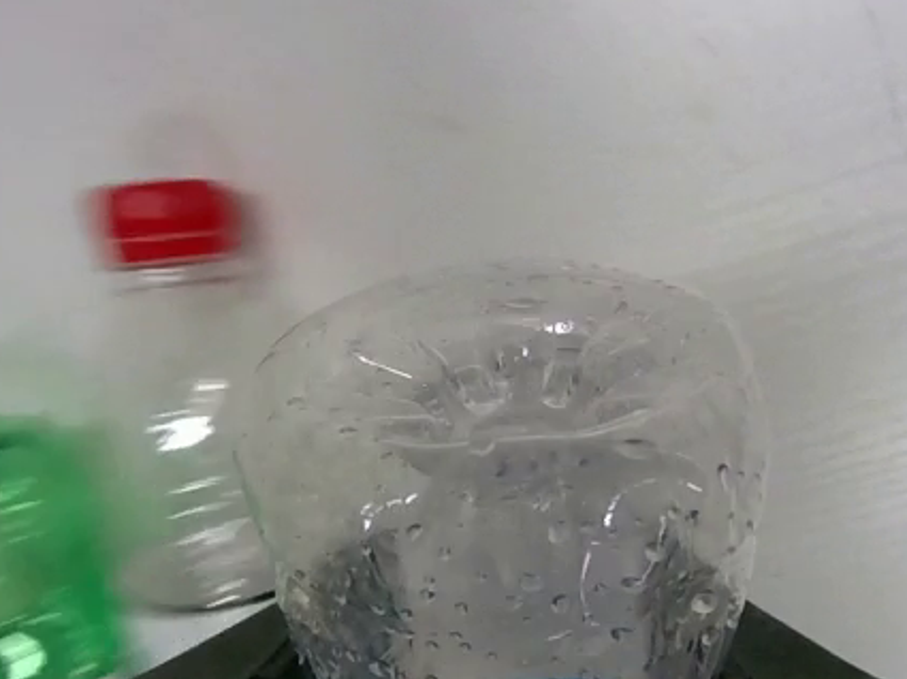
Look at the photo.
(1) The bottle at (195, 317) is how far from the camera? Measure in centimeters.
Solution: 24.1 centimeters
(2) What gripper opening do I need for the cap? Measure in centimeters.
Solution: 1.9 centimeters
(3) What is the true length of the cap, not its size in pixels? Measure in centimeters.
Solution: 3.3 centimeters
